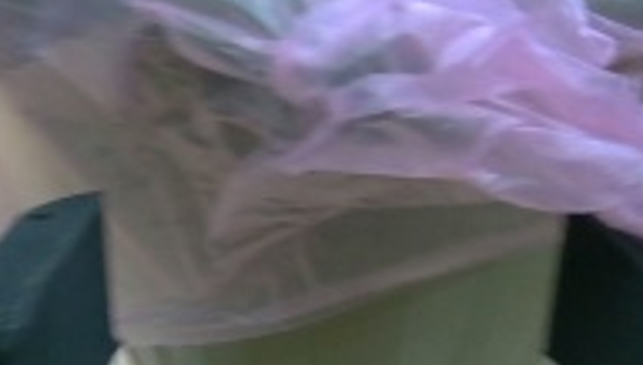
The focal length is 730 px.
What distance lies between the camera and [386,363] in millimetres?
164

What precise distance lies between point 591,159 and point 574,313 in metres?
0.027

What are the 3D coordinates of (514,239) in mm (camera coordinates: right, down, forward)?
(28, 9, 110)

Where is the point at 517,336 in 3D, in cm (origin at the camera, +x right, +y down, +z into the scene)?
(4.4, 3.5, 16.7)

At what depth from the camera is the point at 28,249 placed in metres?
0.083

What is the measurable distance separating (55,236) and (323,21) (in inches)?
1.60

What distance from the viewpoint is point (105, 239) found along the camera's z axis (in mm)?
95

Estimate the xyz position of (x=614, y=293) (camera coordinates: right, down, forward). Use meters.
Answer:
(0.035, 0.013, 0.088)

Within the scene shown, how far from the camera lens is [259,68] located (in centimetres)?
7.6

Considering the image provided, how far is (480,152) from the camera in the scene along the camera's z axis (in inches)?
3.05

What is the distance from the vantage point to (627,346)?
0.085 m

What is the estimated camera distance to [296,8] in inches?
3.02

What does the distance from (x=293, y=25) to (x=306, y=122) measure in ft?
0.033

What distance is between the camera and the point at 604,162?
7.9 centimetres

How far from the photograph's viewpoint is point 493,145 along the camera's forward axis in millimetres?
77
